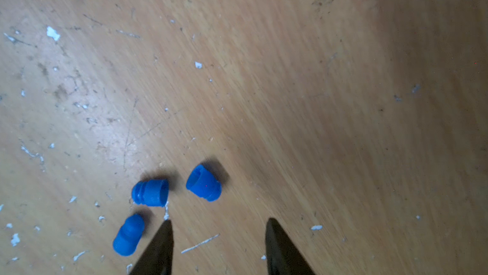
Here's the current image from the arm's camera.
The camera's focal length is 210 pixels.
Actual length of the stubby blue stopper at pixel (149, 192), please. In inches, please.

Looks like 0.9in.

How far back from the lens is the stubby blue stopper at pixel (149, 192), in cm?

13.1cm, roughly.

